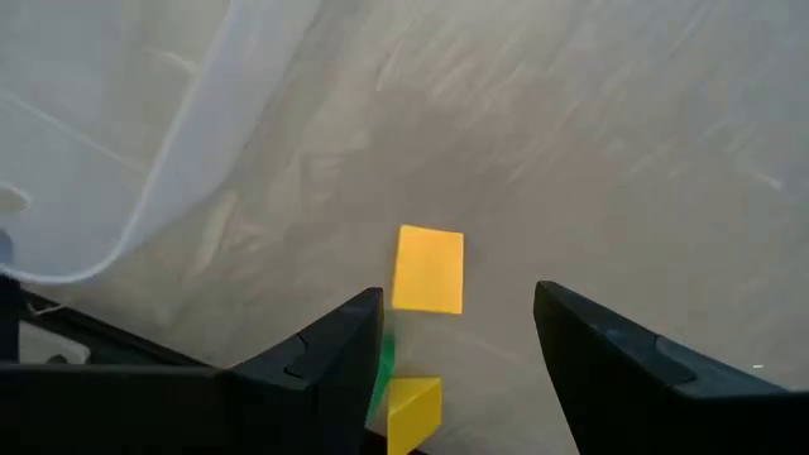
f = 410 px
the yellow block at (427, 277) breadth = 3 cm
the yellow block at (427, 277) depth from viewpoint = 18 cm
